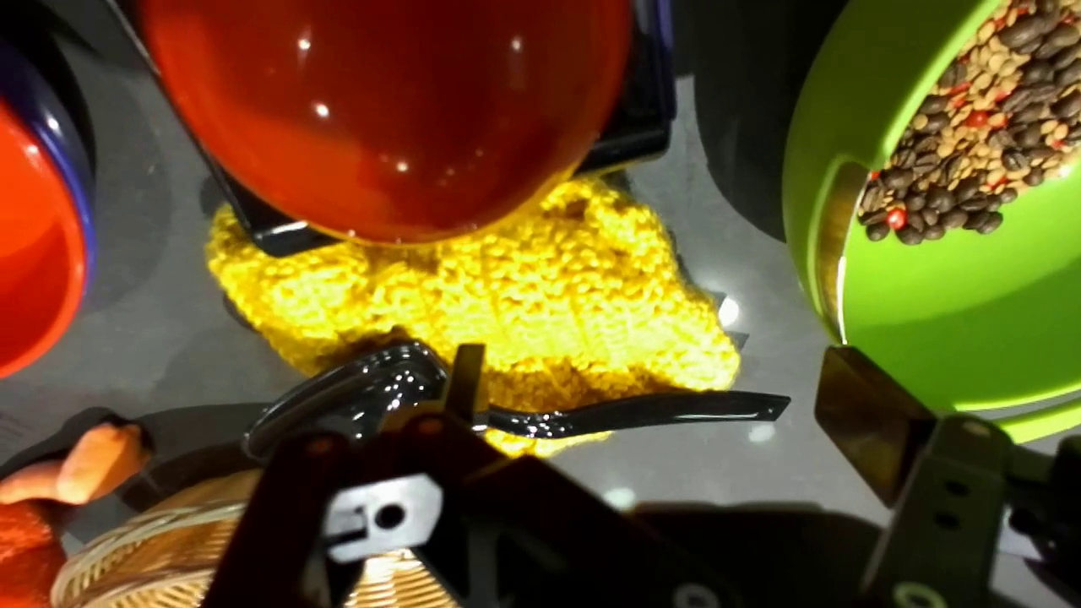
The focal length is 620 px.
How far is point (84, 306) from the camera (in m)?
0.243
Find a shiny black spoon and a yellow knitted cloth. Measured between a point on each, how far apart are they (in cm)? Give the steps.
Shiny black spoon: at (643, 413), depth ≈ 26.6 cm
Yellow knitted cloth: at (507, 295), depth ≈ 19.8 cm
Difference across the image ≈ 7.3 cm
Depth difference = 26.6 - 19.8 = 6.8 cm
Distance = √(difference across the image² + depth difference²) = √(7.3² + 6.8²) = 10.0 cm
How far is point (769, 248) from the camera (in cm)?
27.6
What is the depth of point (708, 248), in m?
0.270
